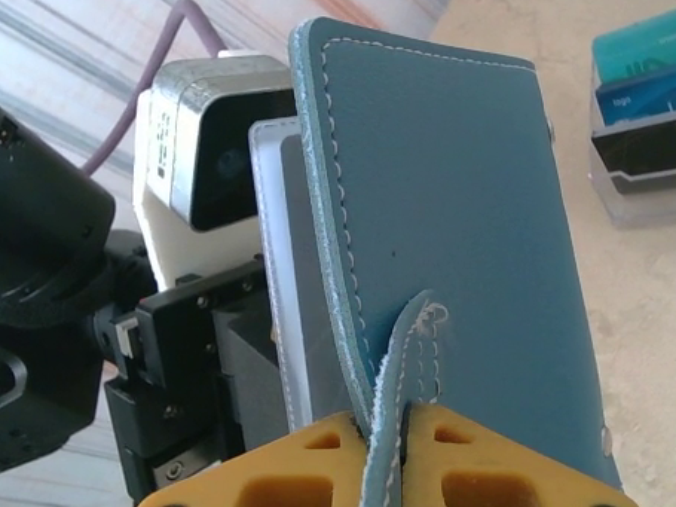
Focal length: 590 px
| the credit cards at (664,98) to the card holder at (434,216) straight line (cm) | 34 |
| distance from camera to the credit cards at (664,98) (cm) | 36 |
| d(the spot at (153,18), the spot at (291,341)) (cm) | 63 |
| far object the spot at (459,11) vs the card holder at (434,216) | spot at (459,11) |
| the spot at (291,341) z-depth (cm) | 10 |
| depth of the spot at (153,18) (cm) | 64 |
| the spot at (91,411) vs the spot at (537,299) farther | spot at (91,411) |
